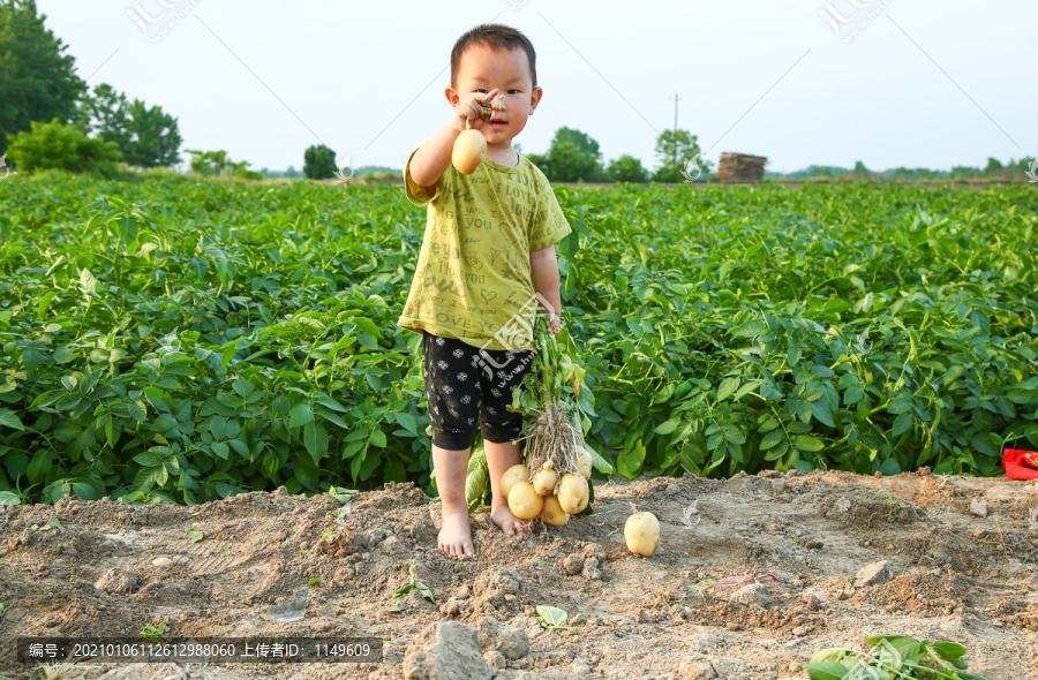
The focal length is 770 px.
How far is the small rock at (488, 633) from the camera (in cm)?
168.1
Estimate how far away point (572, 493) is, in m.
2.158
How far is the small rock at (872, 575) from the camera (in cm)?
204.5
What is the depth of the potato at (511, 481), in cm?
226.0
